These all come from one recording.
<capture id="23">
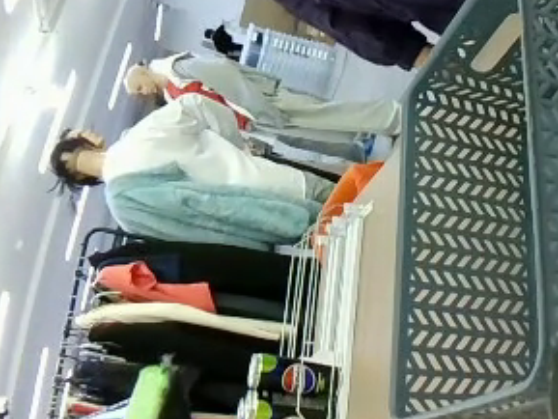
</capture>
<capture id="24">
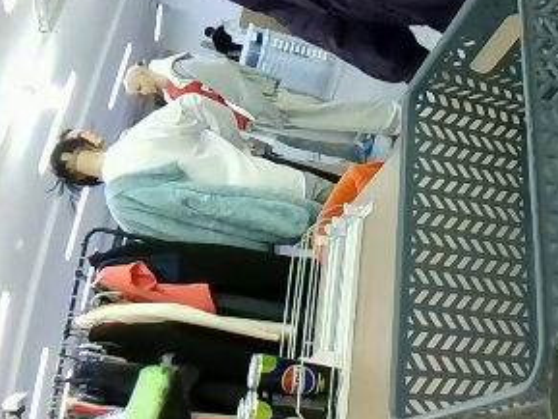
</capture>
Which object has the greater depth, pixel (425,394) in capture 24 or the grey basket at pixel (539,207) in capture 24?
Pixel (425,394) in capture 24.
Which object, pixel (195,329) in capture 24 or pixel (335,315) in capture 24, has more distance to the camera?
Pixel (195,329) in capture 24.
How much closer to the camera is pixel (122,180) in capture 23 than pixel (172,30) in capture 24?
303 centimetres.
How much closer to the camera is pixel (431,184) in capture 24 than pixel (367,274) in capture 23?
59 centimetres.
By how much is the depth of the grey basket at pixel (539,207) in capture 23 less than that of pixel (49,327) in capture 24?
406 centimetres.
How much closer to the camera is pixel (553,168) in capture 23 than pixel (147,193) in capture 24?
150 centimetres.
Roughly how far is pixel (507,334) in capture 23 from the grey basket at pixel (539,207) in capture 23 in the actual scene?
19 centimetres.
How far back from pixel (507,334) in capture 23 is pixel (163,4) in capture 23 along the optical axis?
447 centimetres.
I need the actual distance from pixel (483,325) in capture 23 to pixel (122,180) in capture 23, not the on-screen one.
150 centimetres.
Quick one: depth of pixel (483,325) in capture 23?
52 centimetres.
